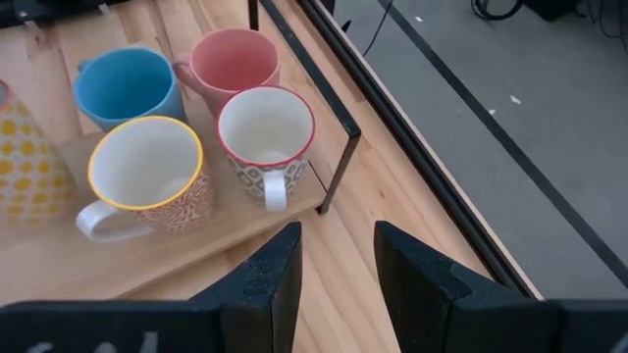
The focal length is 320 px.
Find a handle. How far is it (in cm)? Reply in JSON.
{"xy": [276, 195], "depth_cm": 25.9}
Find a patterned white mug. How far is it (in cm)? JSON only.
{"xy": [267, 126], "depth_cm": 30.5}
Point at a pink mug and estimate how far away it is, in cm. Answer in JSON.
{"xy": [232, 60], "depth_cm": 34.9}
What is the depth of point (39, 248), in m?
0.317
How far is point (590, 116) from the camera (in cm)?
170.1
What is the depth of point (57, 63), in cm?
47.4
